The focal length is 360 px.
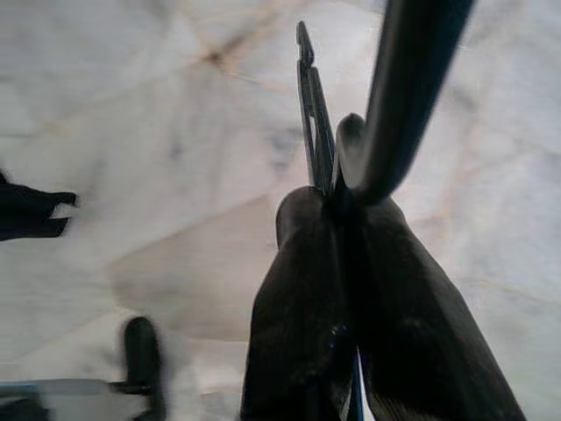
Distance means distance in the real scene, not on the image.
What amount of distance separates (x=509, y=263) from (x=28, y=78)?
1.088 metres

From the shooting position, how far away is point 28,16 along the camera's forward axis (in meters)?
0.831

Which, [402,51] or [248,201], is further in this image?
[248,201]

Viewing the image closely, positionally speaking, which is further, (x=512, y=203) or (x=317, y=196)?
(x=512, y=203)

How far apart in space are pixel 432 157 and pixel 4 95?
0.951m

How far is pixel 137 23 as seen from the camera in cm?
80.2

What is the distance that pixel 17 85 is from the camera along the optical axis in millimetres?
815

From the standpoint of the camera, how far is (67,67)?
0.812m

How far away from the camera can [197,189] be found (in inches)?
26.72

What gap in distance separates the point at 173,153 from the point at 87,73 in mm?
321

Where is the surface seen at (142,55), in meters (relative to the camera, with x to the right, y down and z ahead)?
(-0.311, -0.336, 0.786)

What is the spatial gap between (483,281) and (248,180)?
18.17 inches

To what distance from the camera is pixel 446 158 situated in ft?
2.171

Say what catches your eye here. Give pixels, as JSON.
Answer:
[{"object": "thin dark hanger", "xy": [308, 106]}]

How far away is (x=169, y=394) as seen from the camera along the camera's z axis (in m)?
0.617

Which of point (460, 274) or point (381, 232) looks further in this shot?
point (460, 274)

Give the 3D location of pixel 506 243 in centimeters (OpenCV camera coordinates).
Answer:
(40.5, 6.7, 63.3)

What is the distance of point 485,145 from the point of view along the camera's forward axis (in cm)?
66.8
